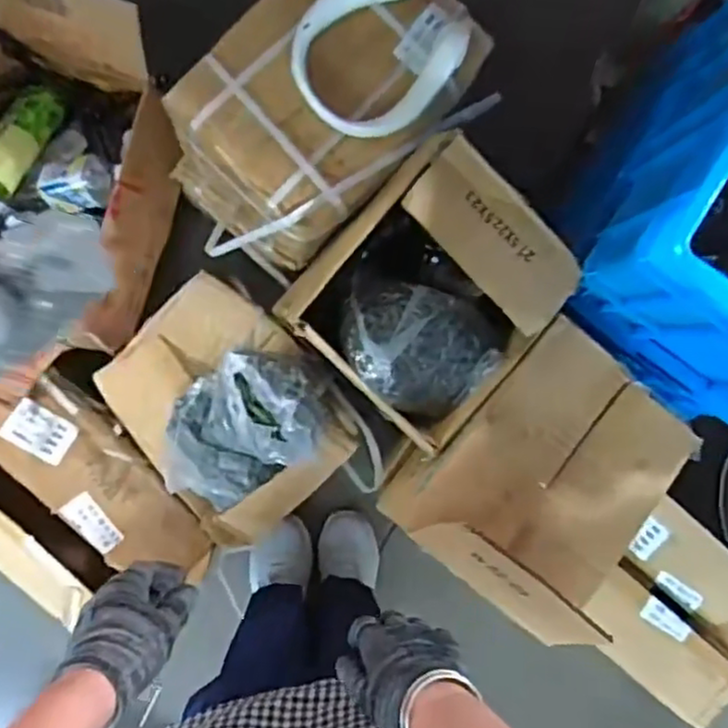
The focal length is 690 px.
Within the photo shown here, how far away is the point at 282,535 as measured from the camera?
110.3 cm

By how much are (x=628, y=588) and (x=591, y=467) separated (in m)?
0.288

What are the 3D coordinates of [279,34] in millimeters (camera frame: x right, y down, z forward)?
(-98, -382, 810)

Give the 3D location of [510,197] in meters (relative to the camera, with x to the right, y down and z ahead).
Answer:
(0.163, -0.185, 0.767)

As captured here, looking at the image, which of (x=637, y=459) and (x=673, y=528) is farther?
(x=673, y=528)

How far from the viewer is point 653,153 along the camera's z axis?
2.679 ft

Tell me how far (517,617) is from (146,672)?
47.0 cm

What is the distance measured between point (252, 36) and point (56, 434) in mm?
546

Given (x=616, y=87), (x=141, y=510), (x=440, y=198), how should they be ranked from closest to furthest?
(x=440, y=198), (x=141, y=510), (x=616, y=87)

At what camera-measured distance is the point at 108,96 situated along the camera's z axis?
106.9 cm

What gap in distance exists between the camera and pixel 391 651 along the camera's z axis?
1.668 ft

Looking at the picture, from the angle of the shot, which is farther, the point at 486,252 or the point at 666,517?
the point at 666,517

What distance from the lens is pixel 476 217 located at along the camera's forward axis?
29.69 inches

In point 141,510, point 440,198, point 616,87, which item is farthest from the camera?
point 616,87

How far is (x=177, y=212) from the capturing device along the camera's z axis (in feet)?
3.389

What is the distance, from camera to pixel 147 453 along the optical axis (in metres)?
0.947

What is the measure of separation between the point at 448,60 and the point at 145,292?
1.743 feet

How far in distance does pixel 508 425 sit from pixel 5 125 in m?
0.795

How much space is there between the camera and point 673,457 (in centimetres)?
83.3

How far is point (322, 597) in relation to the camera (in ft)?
3.429

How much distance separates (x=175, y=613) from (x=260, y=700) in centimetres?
21.9

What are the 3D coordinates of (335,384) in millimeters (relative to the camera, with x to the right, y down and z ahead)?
(-38, 29, 944)

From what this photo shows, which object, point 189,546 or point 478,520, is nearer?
point 478,520
